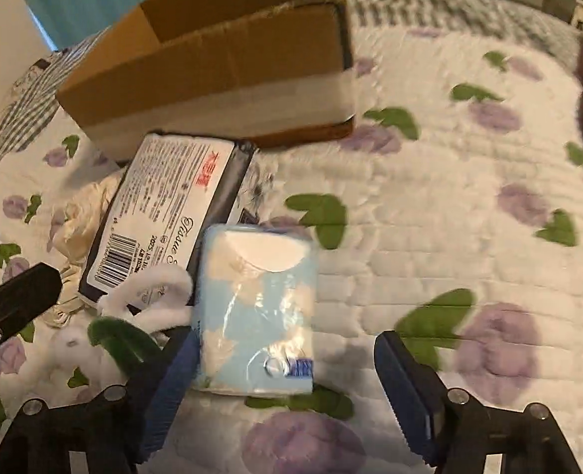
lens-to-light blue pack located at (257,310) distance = 118 millimeters.
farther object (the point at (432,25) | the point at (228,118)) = The point at (432,25).
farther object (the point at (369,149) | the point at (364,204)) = The point at (369,149).
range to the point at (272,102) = 183 millimeters.
